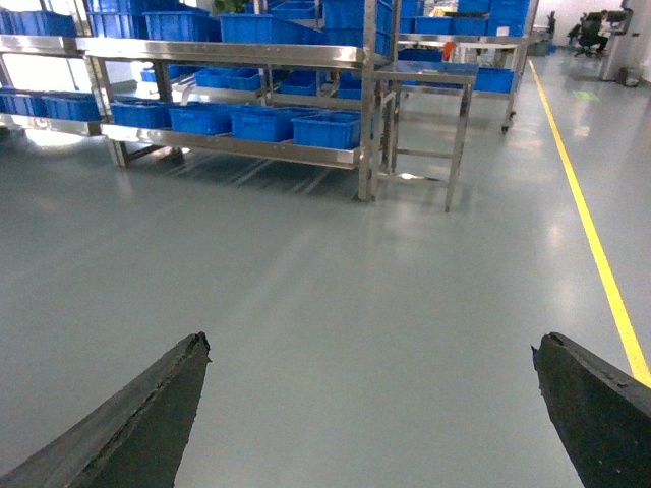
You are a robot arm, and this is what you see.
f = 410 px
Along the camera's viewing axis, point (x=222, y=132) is 2.7 m out.
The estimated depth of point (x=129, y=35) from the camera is 2.5 m.
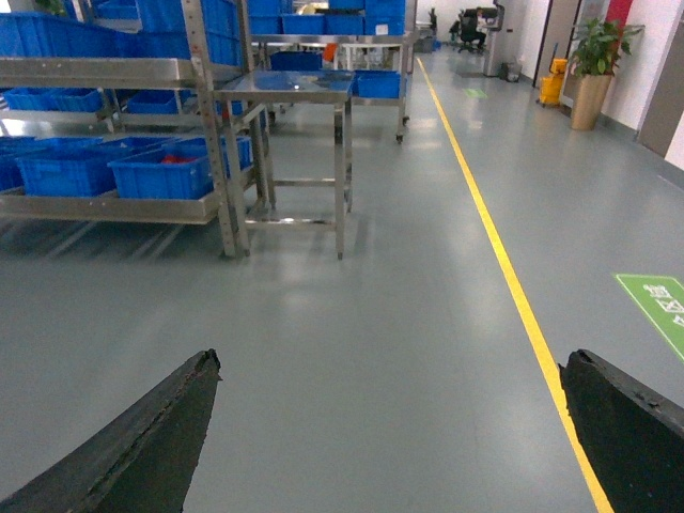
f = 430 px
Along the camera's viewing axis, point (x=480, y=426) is 1.3 m out.
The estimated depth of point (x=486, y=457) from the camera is 1.2 m.
